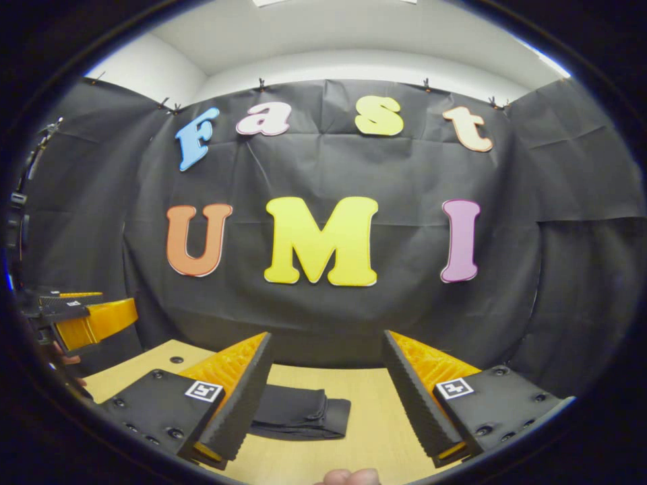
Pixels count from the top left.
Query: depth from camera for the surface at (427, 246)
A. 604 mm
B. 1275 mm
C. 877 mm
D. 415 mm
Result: A
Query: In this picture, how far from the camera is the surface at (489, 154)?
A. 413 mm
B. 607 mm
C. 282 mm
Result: B
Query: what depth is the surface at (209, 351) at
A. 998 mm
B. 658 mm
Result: B
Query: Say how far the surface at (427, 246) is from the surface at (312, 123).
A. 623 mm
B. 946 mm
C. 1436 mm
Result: A
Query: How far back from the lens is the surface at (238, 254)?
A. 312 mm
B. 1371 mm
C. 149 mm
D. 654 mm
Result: D
